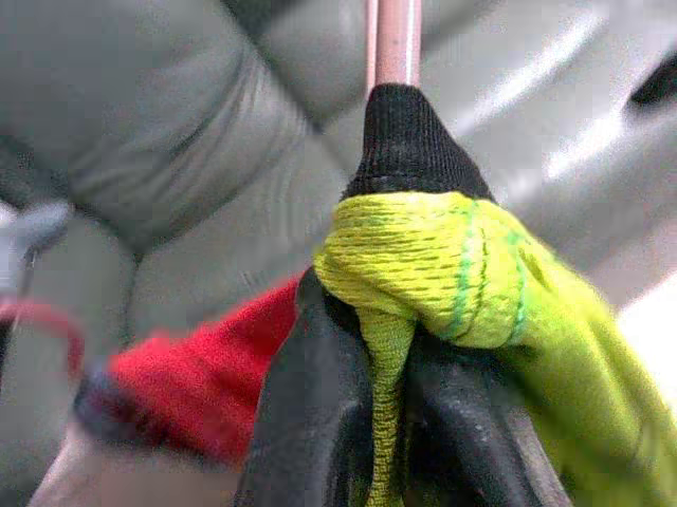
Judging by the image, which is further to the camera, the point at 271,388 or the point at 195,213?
the point at 195,213

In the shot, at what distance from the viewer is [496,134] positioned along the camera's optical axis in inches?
26.55

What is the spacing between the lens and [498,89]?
2.442 feet

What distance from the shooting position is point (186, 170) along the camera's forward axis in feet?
2.99

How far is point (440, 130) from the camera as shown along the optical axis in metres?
0.08

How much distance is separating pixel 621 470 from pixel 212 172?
3.035 ft

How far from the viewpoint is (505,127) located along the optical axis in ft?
2.22

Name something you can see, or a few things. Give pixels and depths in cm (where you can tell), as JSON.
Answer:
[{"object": "pink hanger", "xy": [394, 41]}, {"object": "bunched green fabric", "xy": [443, 276], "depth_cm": 5.7}]

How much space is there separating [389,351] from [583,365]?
32 mm

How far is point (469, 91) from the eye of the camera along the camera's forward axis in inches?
30.25

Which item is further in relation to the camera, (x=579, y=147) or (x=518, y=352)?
(x=579, y=147)

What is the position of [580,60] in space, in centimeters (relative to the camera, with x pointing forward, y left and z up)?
(68.6, -38.4, 30.7)

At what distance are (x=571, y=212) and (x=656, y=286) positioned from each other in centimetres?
39.3

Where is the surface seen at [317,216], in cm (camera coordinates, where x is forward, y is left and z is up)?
(78.5, 4.2, 6.5)

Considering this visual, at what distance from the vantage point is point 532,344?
6.3 centimetres

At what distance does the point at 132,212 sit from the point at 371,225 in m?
0.98

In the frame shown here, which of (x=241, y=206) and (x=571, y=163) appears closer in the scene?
(x=571, y=163)

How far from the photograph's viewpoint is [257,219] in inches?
33.77
